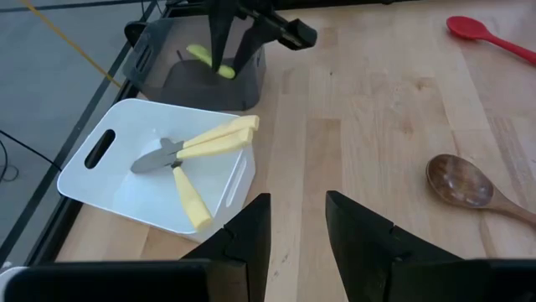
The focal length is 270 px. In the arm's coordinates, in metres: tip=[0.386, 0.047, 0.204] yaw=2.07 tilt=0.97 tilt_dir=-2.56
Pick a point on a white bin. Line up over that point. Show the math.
White bin: at (138, 196)
Going straight down, the gripper lands at: (307, 288)
Gap right in the image ≈ -0.215 m
Gap up in the image ≈ 0.115 m
Image right, in the arm's axes = (cos(yaw), sin(yaw)) = (cos(2.07), sin(2.07)) = (-0.479, 0.878)
Image up, in the arm's axes = (-sin(yaw), cos(yaw)) = (-0.878, -0.479)
Move = gap right · image right + gap up · image up = -0.215 · (-0.479, 0.878) + 0.115 · (-0.878, -0.479) = (0.002, -0.244) m
Target = tip + move = (0.386, 0.047) + (0.002, -0.244) = (0.388, -0.197) m
Distance to move = √(0.002² + (-0.244)²) = 0.244 m
Lined up already (within 0.02 m)? 0.244 ≥ 0.02, so no
